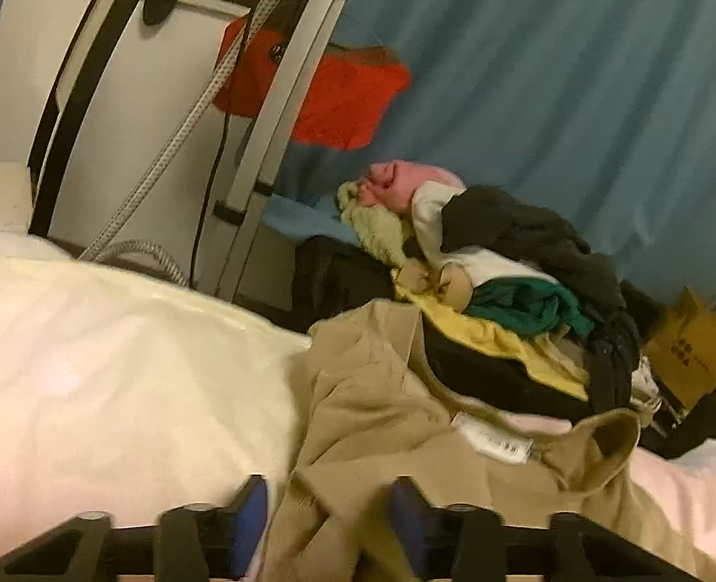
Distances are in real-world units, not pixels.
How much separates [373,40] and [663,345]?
122.5cm

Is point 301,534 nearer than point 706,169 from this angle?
Yes

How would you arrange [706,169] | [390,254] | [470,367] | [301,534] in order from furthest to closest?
1. [706,169]
2. [390,254]
3. [470,367]
4. [301,534]

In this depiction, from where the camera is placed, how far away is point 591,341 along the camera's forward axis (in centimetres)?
102.3

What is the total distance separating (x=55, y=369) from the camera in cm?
20.1

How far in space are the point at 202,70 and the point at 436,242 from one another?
833mm

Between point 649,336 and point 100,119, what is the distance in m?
1.874

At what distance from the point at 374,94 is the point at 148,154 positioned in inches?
31.27

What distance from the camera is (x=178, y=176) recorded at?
130.3 centimetres

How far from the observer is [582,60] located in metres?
1.177

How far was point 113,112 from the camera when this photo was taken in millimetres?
1267

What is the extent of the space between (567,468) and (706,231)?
1539mm

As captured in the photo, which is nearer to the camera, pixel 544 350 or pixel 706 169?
pixel 544 350

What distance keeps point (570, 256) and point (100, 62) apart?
96.8 cm

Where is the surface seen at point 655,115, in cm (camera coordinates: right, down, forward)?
(87.9, -55.8, 119.0)

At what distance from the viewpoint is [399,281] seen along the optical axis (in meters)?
0.994

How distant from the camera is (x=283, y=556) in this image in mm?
149

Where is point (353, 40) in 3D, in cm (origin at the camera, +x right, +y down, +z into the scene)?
(-0.6, -66.0, 115.2)

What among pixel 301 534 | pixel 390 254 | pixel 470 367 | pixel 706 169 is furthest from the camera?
pixel 706 169

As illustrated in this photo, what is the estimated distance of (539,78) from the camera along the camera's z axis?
3.962 feet

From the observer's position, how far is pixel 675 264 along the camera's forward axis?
1413 mm

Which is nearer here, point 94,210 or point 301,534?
point 301,534

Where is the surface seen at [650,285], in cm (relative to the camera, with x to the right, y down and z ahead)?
(99.3, -5.6, 144.6)
